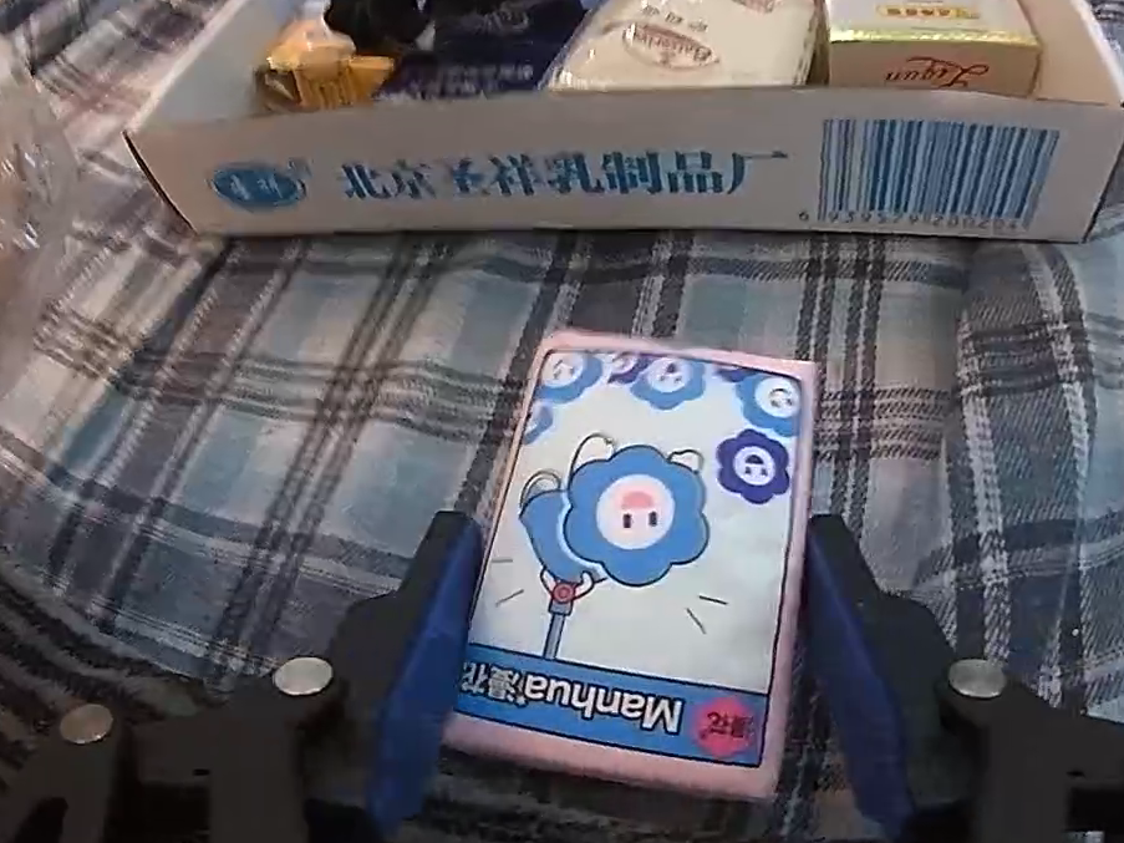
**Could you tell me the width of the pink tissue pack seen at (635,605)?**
Around 46 mm, I'd say.

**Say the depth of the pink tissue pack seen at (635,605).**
The depth is 103 mm.

